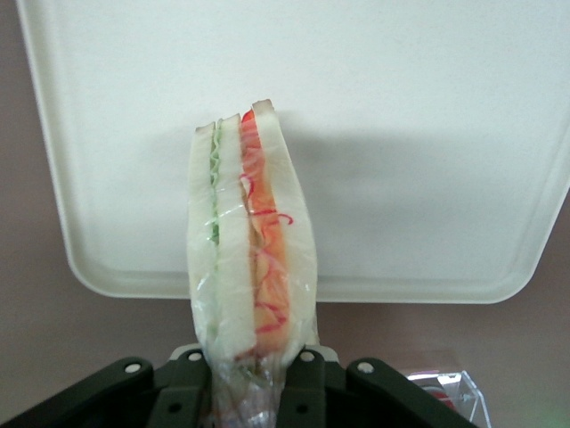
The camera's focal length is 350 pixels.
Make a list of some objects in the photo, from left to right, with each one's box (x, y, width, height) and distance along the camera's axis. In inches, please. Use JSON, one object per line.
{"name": "white tray", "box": [19, 0, 551, 302], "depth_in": 9.9}
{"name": "clear plastic container", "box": [407, 371, 85, 57], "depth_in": 14.3}

